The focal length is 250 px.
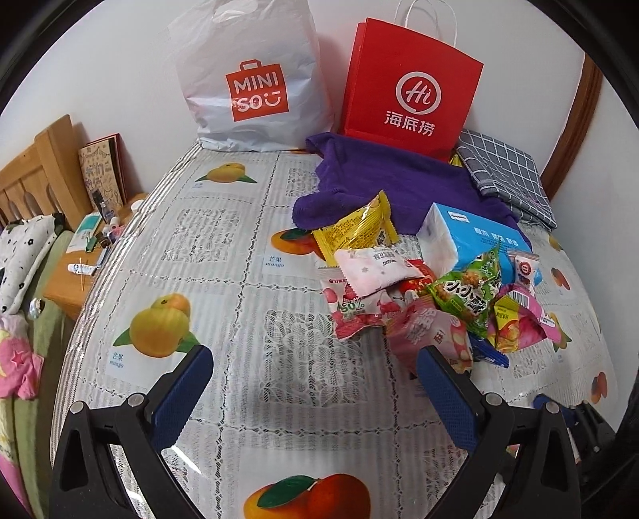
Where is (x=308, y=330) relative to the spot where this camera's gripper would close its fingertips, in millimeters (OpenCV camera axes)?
(-5, 8, 63)

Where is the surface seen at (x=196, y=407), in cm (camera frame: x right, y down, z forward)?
(-8.4, 9.2, 14.1)

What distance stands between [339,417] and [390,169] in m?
0.389

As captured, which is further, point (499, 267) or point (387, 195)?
point (387, 195)

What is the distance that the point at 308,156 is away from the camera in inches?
15.18

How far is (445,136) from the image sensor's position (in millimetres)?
366

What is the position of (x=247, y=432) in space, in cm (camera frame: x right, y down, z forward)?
(-4.6, 10.5, 13.7)

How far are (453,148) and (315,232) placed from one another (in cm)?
37.3

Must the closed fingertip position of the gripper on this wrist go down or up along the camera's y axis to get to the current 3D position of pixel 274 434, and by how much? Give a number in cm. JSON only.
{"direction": "down", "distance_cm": 7.2}

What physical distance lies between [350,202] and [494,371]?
23.6cm

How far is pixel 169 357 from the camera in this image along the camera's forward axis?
0.159 m

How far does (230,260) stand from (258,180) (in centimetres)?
15.2

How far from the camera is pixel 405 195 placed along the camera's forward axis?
1.124 ft

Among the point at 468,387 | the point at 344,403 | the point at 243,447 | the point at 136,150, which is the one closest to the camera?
the point at 468,387

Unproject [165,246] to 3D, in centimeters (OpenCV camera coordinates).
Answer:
(-16.1, -3.2, 22.7)

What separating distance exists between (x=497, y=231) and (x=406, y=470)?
26.6cm

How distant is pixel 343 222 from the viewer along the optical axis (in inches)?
9.13

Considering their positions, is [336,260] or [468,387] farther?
[336,260]

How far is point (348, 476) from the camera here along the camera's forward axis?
0.124 meters

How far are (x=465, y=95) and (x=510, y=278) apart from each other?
1.150 ft

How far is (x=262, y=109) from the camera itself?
31.4 centimetres

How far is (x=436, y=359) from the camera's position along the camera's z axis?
0.092m

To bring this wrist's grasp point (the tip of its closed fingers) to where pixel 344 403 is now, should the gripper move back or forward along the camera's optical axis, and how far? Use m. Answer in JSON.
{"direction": "forward", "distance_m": 0.029}

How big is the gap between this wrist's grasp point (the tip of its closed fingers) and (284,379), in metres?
0.057

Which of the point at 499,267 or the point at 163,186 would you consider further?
the point at 163,186

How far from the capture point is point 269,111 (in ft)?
1.042

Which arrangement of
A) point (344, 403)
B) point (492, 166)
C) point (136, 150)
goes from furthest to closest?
point (136, 150) > point (492, 166) > point (344, 403)
